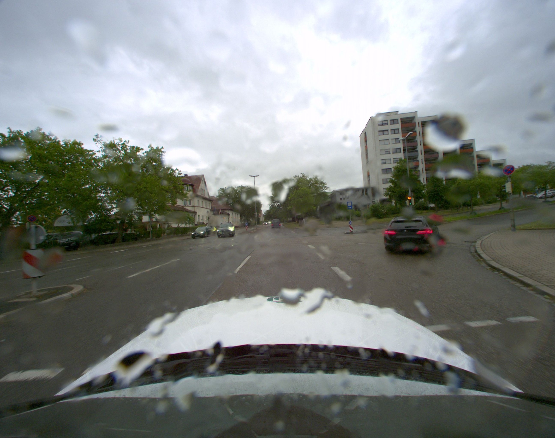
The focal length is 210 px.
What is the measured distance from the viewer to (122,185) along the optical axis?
22534mm

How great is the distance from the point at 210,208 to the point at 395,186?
43719 millimetres

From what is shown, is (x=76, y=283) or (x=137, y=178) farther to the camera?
(x=137, y=178)

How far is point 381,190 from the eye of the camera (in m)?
55.7

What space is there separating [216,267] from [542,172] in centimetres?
4850

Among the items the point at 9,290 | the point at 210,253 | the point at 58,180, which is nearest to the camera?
the point at 9,290

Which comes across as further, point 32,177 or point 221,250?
point 32,177

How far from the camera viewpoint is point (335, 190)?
190 ft

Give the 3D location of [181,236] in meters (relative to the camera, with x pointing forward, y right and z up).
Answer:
(30.89, -14.93, -2.68)

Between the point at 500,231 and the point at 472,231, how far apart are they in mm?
1960

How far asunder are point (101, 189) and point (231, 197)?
4646 cm

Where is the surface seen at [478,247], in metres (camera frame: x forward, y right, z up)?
(8.48, 8.04, -1.21)

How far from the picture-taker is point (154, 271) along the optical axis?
23.2ft

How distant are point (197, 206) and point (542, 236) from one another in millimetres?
49003

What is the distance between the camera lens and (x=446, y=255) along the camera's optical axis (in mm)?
7541

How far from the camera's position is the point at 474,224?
19.0 metres

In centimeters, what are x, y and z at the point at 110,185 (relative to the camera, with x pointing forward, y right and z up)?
(2018, -1660, 308)

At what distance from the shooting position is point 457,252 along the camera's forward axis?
8.14 metres

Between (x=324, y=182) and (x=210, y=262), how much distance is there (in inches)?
2938

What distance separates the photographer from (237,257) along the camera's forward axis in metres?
9.31

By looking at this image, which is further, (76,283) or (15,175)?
(15,175)

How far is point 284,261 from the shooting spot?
788 centimetres

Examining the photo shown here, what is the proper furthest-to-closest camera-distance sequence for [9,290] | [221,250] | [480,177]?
1. [480,177]
2. [221,250]
3. [9,290]
